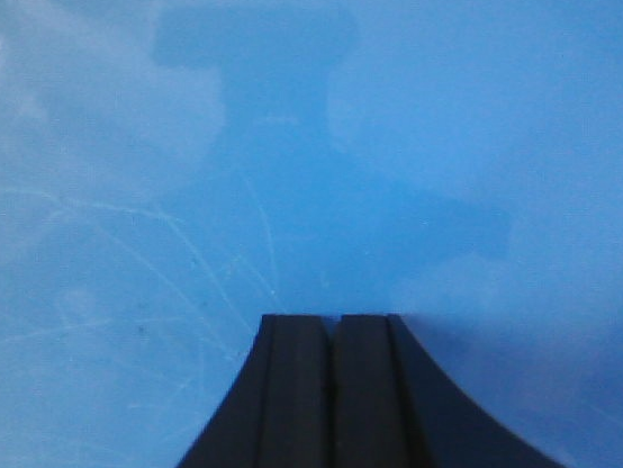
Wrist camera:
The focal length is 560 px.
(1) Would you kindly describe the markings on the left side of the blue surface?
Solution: It has thin, pale scratch-like lines running across it.
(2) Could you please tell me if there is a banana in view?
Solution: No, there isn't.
(3) In this picture, how far from the camera is the spot at pixel (610, 285)?
Solution: 11.4 cm
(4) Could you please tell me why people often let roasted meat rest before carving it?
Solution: Resting helps the meat hold on to its juices when it is cut.
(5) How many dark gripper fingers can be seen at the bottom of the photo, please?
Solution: There are two dark gripper fingers.
(6) How far from the camera would you say the spot at pixel (147, 70) is?
Solution: 11.1 cm
(7) Let me know whether the spot at (420, 126) is farther from the camera than 5.7 cm.
Solution: yep
(8) What's the depth of the spot at pixel (290, 172) in this frame?
Solution: 11.3 cm
